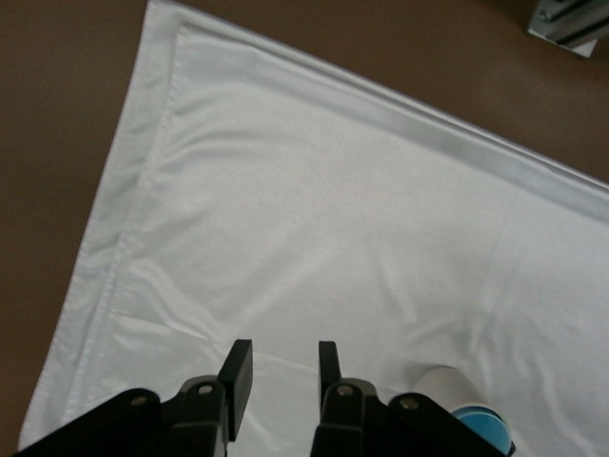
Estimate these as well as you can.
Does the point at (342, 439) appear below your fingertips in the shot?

yes

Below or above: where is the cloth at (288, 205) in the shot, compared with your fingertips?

above

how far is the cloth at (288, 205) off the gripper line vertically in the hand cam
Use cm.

up by 7.0

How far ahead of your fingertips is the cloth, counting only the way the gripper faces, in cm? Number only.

28.9

